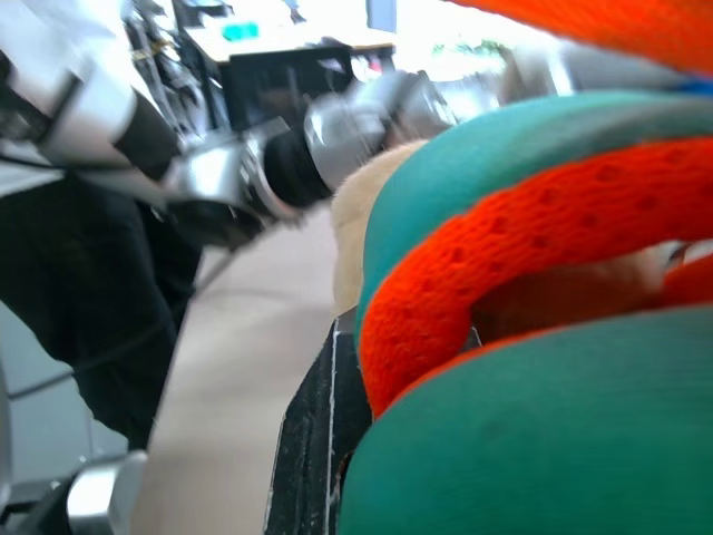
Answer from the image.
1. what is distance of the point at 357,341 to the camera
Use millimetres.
Its depth is about 64 millimetres.
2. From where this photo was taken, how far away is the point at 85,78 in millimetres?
Estimated at 259 millimetres.
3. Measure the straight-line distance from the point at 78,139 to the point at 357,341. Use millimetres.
~274 millimetres
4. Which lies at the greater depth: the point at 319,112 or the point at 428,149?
My answer is the point at 319,112.
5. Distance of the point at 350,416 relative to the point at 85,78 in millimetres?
They're about 287 millimetres apart.
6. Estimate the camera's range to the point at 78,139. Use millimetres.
Somewhere near 263 millimetres.
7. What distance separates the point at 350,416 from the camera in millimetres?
That's 61 millimetres.
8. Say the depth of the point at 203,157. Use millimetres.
Approximately 312 millimetres.
